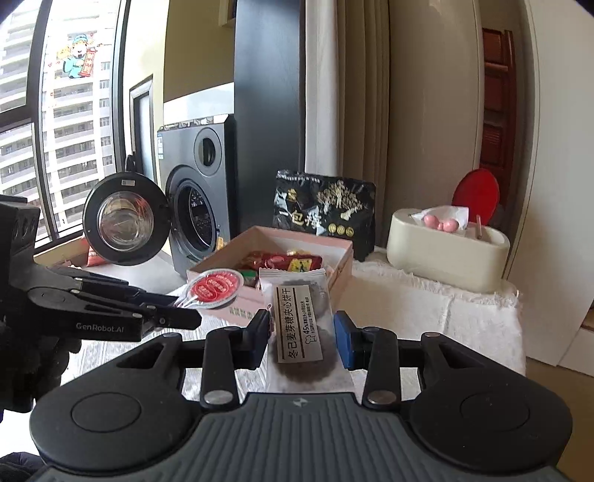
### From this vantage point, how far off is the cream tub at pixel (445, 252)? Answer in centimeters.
44.5

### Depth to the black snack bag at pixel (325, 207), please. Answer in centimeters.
57.9

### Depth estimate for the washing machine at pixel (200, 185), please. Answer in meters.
1.065

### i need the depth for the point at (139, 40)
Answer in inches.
47.1

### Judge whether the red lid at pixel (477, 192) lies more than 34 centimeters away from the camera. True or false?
true

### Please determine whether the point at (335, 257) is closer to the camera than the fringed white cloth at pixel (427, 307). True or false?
false

